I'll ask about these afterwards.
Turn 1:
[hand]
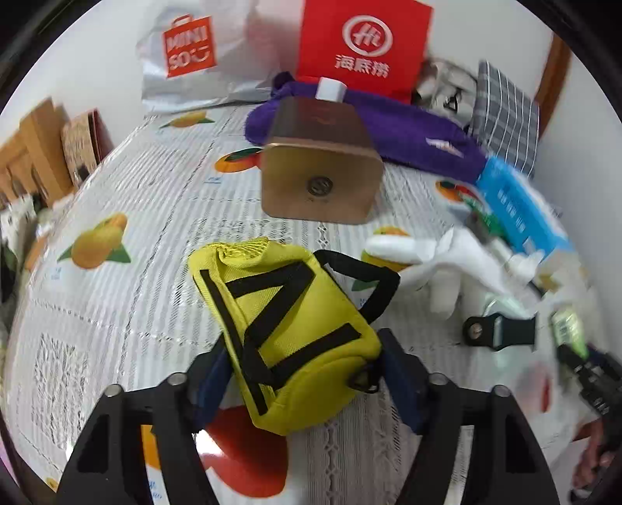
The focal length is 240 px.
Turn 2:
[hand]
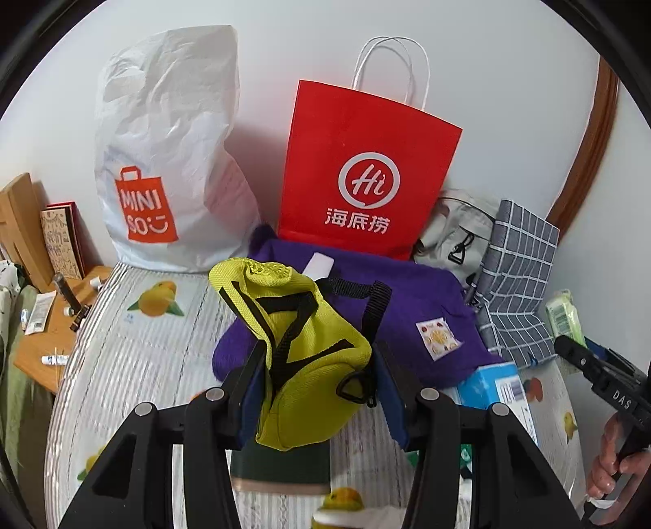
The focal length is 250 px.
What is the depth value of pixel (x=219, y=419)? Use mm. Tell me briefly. About 66 millimetres.
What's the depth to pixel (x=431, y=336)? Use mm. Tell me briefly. That's 343 millimetres.
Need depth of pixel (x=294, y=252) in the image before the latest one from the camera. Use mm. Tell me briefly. It's 110 millimetres away.
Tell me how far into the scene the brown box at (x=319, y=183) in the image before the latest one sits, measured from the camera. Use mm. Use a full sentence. The camera is 152 millimetres from the brown box at (x=319, y=183) in the image before the latest one.
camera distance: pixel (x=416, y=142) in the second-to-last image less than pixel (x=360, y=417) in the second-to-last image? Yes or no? no
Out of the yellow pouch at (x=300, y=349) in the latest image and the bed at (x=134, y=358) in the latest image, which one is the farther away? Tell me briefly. It's the bed.
